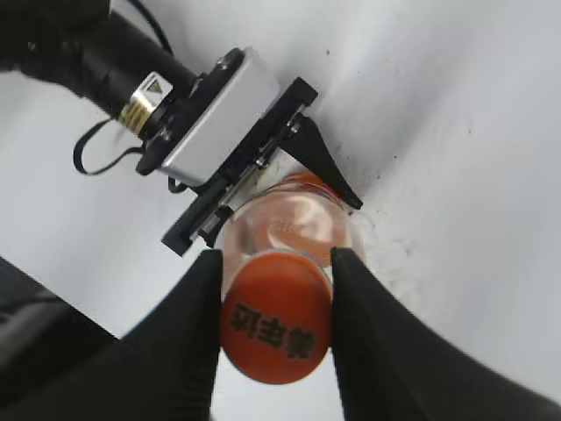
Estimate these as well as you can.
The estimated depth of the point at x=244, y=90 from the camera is 7.9 inches.
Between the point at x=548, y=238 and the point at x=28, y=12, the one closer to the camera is the point at x=28, y=12.
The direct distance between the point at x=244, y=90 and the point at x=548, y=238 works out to 10.1 inches.
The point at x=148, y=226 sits 14.3 inches from the camera.
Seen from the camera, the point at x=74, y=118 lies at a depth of 14.3 inches.
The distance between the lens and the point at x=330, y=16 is 12.7 inches.
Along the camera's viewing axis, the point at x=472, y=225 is 12.8 inches out.
